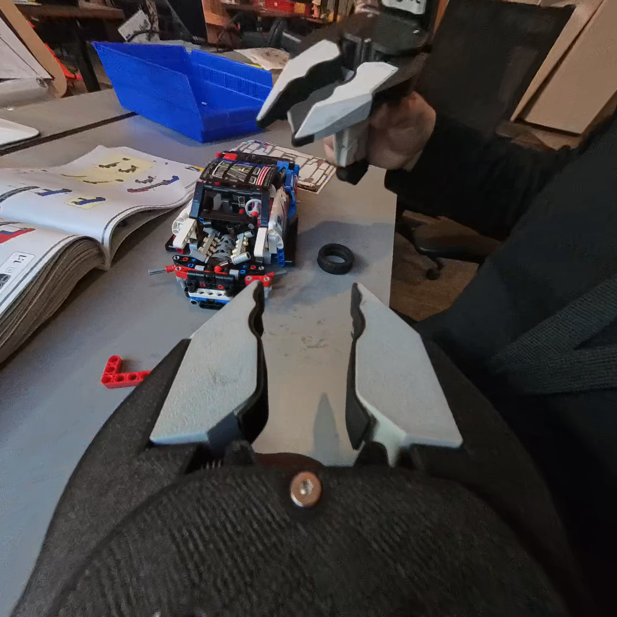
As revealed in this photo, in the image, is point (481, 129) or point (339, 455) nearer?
point (339, 455)

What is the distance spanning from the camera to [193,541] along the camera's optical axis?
0.04 m

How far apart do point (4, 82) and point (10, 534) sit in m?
0.54

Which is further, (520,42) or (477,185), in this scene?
(520,42)

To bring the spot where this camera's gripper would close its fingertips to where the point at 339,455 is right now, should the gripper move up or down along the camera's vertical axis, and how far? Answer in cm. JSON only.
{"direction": "down", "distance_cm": 11.5}

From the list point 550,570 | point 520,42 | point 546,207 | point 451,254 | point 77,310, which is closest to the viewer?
point 550,570

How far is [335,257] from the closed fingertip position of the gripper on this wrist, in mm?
178

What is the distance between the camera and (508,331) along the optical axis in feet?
0.63

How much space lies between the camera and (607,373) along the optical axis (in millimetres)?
131

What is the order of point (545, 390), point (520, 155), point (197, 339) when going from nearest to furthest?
point (197, 339) < point (545, 390) < point (520, 155)

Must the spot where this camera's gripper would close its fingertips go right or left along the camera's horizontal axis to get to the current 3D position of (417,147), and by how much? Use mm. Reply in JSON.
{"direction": "right", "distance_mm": 115}

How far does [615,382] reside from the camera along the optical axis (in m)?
0.13

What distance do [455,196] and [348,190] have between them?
0.613 feet

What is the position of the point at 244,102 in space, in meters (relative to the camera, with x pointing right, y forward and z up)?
(-0.150, 0.610, 0.484)

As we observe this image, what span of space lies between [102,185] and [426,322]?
1.471 ft

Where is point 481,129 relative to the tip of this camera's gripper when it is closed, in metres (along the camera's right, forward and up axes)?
(0.739, 0.955, 0.750)

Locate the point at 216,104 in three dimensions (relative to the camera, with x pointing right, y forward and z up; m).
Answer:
(-0.233, 0.655, 0.517)

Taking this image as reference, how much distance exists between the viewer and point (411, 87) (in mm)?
193

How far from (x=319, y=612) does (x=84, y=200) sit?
365 millimetres

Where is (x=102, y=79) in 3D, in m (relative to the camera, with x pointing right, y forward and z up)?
(-2.193, 2.754, 2.436)

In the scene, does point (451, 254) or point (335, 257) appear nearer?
point (335, 257)

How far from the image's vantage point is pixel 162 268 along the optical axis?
10.65 inches

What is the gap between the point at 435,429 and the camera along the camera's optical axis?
64mm

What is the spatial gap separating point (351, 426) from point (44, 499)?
18.3cm

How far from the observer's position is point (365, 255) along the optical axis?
33.5 centimetres

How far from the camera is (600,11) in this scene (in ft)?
11.17

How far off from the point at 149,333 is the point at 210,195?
0.592ft
